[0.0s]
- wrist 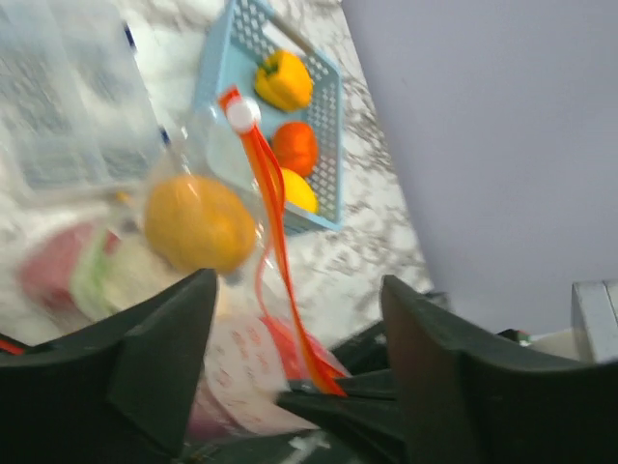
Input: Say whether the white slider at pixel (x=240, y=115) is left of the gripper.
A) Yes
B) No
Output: A) Yes
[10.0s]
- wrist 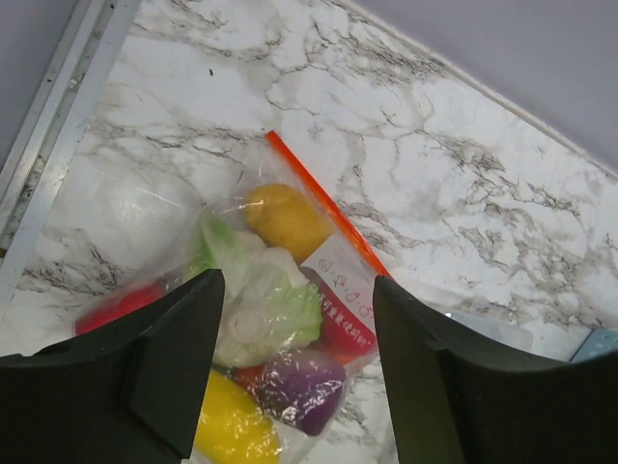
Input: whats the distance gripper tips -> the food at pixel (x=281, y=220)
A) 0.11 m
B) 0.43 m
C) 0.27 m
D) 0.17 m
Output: D) 0.17 m
